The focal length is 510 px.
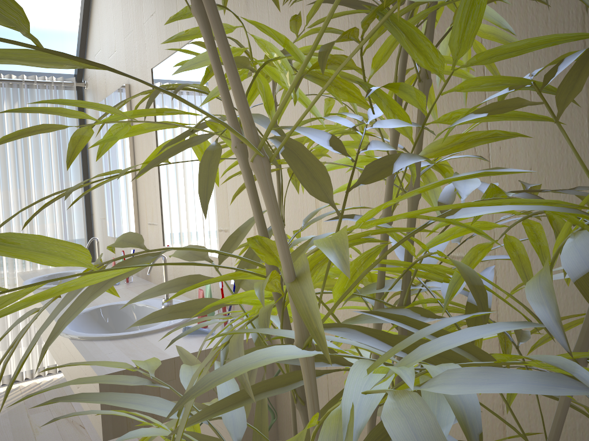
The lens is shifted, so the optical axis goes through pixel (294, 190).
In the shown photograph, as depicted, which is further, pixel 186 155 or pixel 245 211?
pixel 186 155

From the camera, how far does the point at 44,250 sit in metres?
0.25

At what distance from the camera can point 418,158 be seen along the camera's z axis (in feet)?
1.15

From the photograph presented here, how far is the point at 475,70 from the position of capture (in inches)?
36.8

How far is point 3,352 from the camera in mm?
3388

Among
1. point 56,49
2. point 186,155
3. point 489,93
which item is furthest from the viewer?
point 56,49

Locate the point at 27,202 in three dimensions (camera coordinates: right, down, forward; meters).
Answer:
(-1.84, 0.09, 3.51)

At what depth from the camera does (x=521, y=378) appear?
7.4 inches

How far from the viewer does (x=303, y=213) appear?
144 cm

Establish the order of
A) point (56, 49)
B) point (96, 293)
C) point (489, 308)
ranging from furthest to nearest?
point (56, 49) > point (489, 308) > point (96, 293)

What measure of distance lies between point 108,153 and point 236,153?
3012 millimetres

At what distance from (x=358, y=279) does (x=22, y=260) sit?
146 inches

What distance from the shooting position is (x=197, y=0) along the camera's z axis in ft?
1.19

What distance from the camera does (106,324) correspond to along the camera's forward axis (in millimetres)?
2098

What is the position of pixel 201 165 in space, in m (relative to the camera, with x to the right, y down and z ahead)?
(-0.08, -0.02, 0.43)

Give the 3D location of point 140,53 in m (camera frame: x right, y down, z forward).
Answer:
(-0.79, -0.70, 2.59)

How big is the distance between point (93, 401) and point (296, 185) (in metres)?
0.38

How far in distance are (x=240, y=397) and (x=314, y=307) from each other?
0.14m

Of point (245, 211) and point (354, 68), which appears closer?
point (354, 68)

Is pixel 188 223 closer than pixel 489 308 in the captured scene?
No

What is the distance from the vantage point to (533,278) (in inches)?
9.5

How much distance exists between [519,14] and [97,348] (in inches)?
57.6

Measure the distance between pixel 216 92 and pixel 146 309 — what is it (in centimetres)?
178
